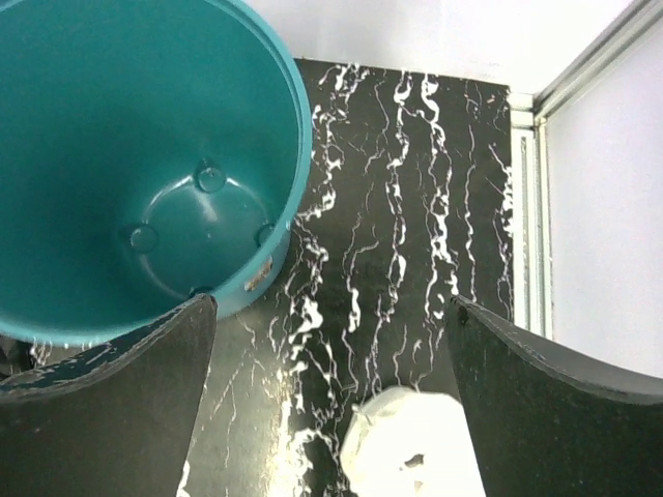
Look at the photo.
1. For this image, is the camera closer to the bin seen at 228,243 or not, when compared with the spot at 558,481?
nope
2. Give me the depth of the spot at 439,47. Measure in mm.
I'd say 525mm.
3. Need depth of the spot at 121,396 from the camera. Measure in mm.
82mm or so.
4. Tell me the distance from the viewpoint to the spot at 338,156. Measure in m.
The camera is 0.543m from the spot at 338,156.
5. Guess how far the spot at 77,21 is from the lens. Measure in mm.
The depth is 282mm.
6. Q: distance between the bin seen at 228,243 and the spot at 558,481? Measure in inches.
That's roughly 18.3in.
